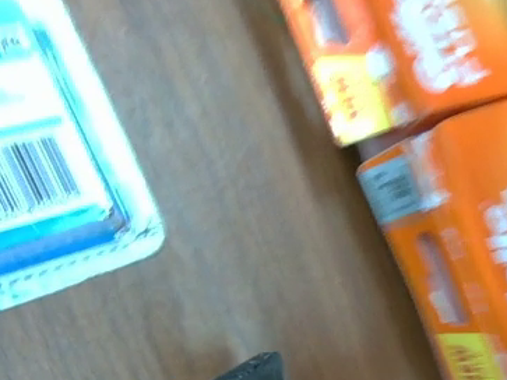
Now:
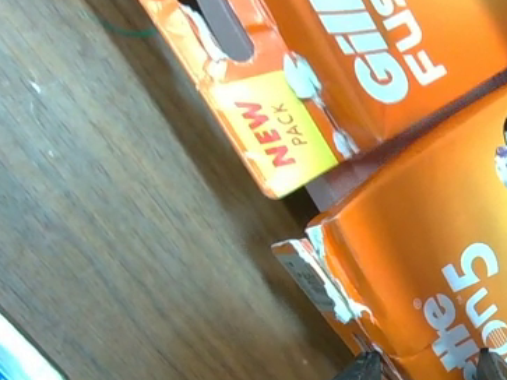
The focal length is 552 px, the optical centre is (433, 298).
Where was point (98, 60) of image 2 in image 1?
[240, 45]
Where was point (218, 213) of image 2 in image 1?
[297, 167]
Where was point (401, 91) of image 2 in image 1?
[448, 84]
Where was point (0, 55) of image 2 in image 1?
[180, 29]
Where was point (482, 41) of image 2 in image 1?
out of view
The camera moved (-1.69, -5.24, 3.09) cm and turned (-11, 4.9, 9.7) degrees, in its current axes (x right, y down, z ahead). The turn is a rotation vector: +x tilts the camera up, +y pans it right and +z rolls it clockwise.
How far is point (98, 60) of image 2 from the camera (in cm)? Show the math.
Match in image 1: (240, 45)
Lens distortion: too large to triangulate
Depth ≈ 14.4 cm
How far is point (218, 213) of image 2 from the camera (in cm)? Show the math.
Match in image 1: (297, 167)
Lens distortion: small
Corrected for the turn = (297, 167) rotated by (11, -4.9, -9.7) degrees = (203, 75)
Disparity in y = 75 − 213 = -138 px
Pixels from centre = 75 − 298 = -223 px
Depth = (focal length × move down − pixels from centre × move ahead) ÷ disparity = (552 × (-5.24) − (-223) × 3.09) ÷ (-138) = (-2892.48 − (-689.07)) ÷ (-138) = -2203.41 ÷ (-138) = 16.0 cm
